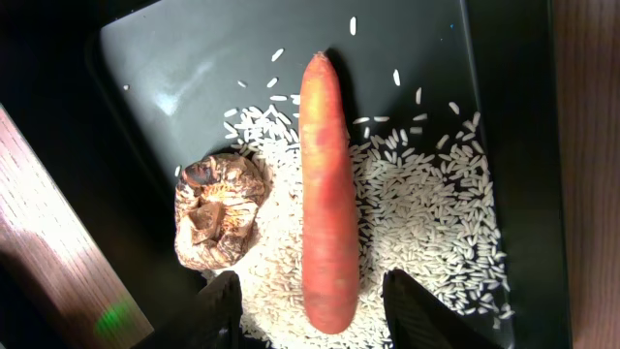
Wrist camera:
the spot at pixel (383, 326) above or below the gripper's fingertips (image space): below
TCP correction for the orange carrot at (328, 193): 0.008 meters to the right, 0.003 meters up
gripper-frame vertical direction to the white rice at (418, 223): down
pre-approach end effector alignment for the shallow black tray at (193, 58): 0.053 meters to the left, 0.057 meters up
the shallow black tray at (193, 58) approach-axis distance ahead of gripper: 0.079 meters
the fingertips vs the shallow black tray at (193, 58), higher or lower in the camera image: lower
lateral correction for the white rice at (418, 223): right
